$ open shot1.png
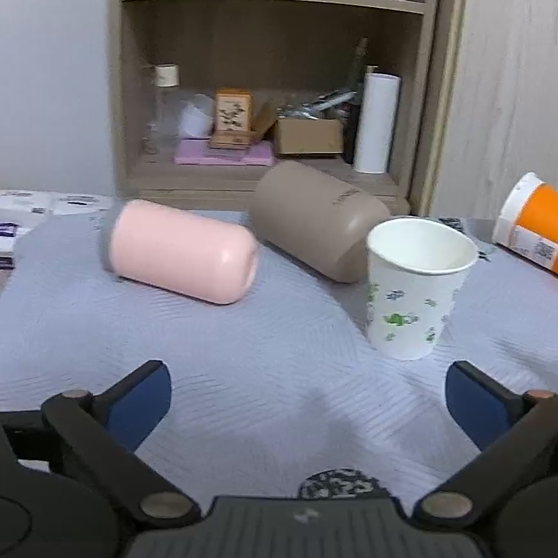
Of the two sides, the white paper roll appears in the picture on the right.
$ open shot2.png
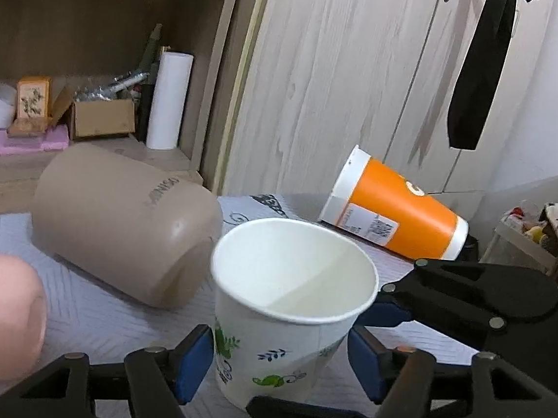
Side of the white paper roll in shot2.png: left.
